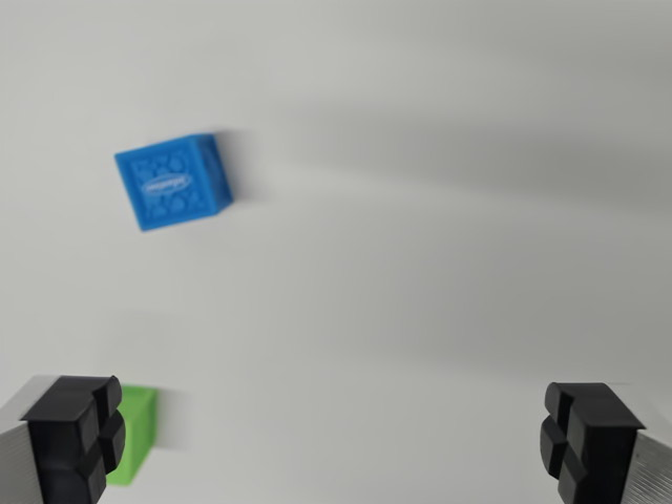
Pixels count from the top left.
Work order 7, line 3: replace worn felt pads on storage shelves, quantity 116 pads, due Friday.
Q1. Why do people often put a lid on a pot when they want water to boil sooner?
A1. A lid traps heat and steam, so the water warms up faster.

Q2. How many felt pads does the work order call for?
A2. 116 pads

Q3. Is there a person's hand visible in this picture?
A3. No, there isn't.

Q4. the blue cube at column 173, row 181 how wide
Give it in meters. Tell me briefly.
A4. Somewhere near 0.070 m.

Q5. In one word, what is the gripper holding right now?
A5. Nothing

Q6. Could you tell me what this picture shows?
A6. A pale, plain surface is seen from above with a blue block and a partly hidden green block on it, and two black gripper fingers at the lower corners.

